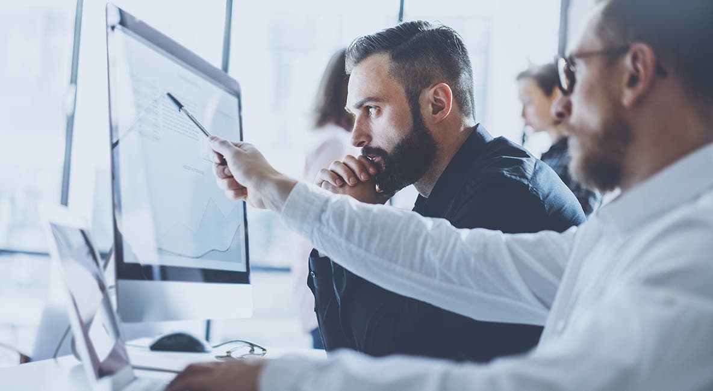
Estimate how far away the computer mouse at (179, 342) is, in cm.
125.6
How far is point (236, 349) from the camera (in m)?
1.31
